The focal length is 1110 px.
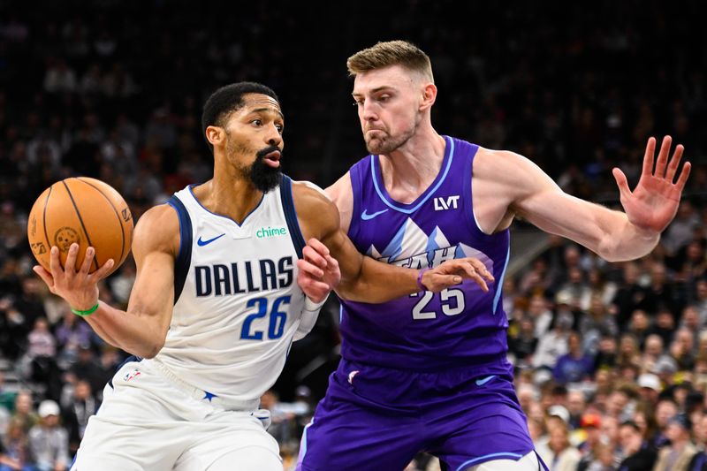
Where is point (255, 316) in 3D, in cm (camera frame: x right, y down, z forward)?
(-47, 39, 535)

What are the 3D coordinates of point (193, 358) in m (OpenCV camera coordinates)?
(-0.77, 0.59, 5.32)

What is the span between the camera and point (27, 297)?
15656 mm

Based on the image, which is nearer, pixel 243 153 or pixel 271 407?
pixel 243 153

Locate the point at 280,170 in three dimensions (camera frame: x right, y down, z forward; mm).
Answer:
(-364, -322, 5531)

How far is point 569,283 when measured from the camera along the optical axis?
14.3m

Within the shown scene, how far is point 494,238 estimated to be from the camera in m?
5.77

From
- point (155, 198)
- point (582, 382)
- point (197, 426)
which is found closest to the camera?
point (197, 426)

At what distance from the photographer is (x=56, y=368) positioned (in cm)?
1473

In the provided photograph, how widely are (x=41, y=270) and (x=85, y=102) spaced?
1623 centimetres

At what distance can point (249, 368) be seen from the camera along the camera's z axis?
5.32 metres

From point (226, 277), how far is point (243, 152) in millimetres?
638

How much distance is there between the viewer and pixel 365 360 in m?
5.81

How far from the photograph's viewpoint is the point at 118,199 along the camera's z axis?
5.19 metres

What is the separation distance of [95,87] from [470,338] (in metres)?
16.3

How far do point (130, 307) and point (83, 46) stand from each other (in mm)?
17354

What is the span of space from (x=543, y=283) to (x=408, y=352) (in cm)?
931

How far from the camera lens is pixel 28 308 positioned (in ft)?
50.8

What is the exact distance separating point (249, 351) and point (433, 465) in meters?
6.60

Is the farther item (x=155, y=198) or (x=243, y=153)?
(x=155, y=198)

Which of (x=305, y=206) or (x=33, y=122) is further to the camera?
(x=33, y=122)

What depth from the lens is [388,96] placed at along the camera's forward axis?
5746 millimetres

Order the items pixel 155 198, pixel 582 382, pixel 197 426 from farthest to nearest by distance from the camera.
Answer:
pixel 155 198, pixel 582 382, pixel 197 426
